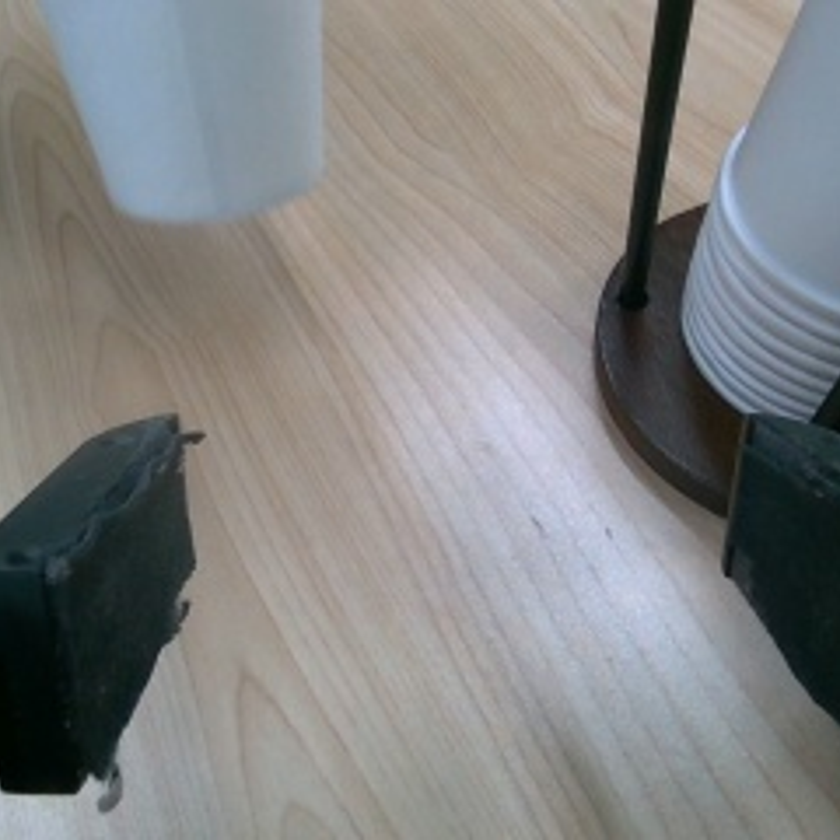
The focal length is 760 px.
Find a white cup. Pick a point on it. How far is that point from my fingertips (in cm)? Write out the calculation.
Where the fingertips would meet: at (456, 478), depth ≈ 11.2 cm
White cup: at (190, 71), depth ≈ 14.9 cm
Forward = object depth - fingertip depth = 14.9 - 11.2 = 3.7 cm
Right of the fingertips ≈ -4.9 cm
Down from the fingertips ≈ -7.8 cm
Total distance = √(forward² + right² + down²) = √(3.7² + (-4.9)² + (-7.8)²) = 9.9 cm
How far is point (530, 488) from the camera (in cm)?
19.5
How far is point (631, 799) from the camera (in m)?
0.15
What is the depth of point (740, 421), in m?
0.18
